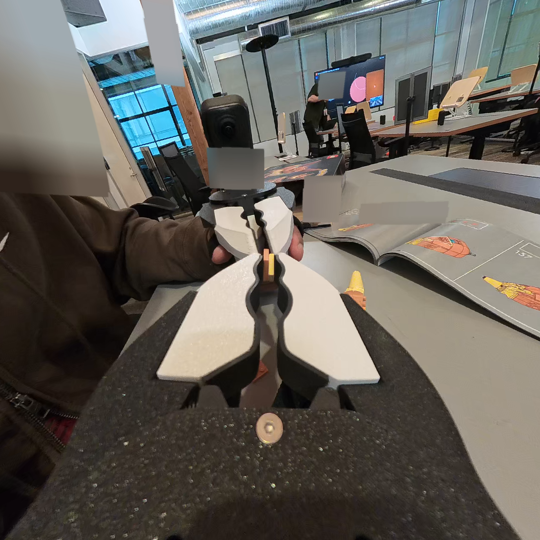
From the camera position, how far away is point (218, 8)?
12.319 ft

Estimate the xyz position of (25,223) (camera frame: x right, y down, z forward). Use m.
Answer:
(-0.265, -0.050, 0.246)

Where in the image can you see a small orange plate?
[266, 270]

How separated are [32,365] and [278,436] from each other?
0.292 meters

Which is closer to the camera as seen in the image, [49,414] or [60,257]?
[49,414]

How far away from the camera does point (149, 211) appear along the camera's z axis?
48.1 cm

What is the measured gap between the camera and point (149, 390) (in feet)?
0.197

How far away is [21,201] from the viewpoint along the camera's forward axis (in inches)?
9.86

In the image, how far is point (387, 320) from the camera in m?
0.218

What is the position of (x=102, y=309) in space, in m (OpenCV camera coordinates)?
(-0.232, 0.055, 0.313)

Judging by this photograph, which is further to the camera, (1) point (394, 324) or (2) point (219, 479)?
(1) point (394, 324)

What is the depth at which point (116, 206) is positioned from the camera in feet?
9.434

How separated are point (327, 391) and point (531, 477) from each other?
14.9cm

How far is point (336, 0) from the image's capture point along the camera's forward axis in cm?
419.1

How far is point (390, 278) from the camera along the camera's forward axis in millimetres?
268

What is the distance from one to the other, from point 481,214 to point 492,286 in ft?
0.660

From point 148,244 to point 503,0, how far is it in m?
8.399

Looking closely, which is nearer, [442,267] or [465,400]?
[465,400]
